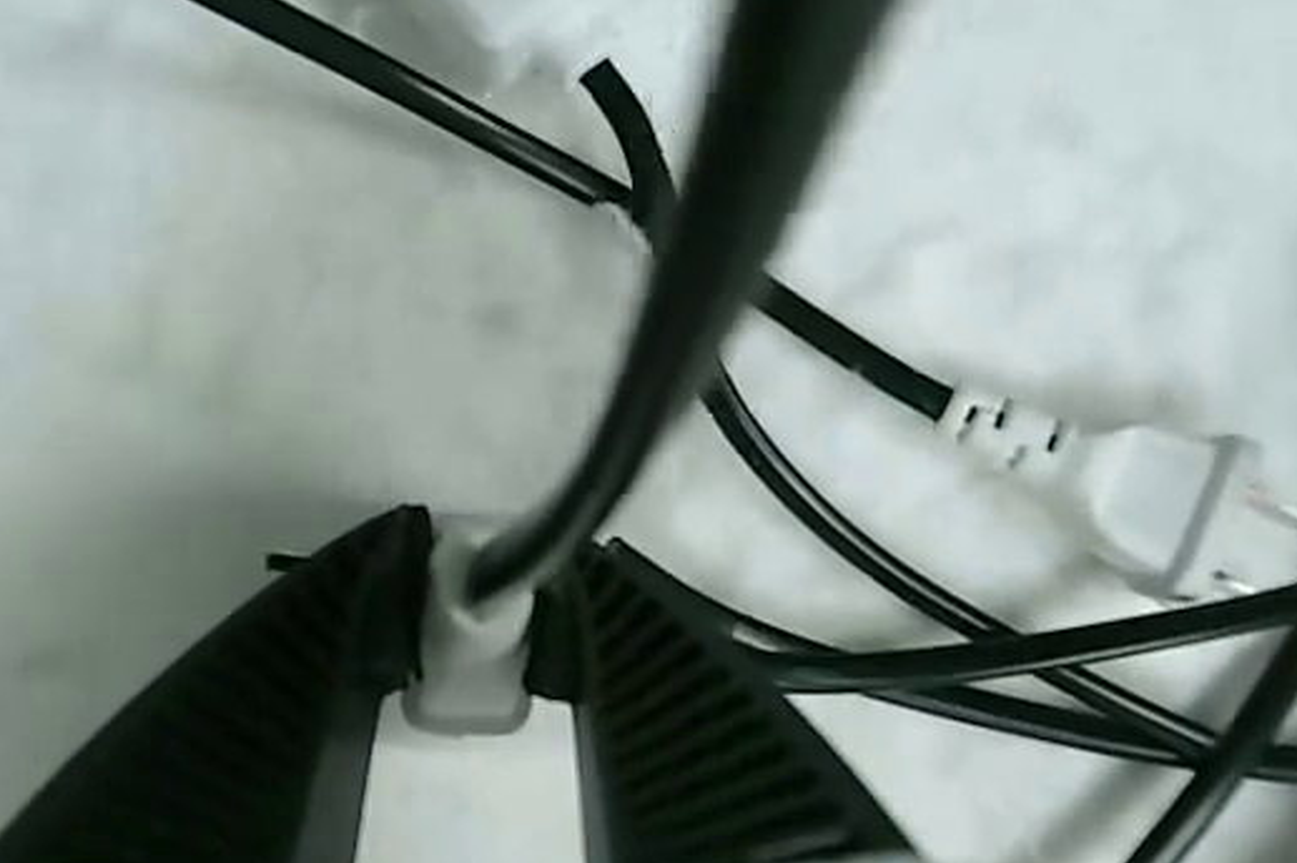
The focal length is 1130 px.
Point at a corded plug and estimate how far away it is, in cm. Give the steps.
Pixel: (1172, 508)
Edge pixels: (1109, 566), (1133, 428)
Size in pixels = sqrt((1133 - 1109)**2 + (566 - 428)**2) = 140 px
Actual size ~ 1.9 cm
Distance = focal length * actual size / size in pixels = 1130 * 1.9 / 140 = 15.3 cm
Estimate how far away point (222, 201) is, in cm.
15.8
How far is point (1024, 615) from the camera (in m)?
0.156
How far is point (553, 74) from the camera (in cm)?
16.1
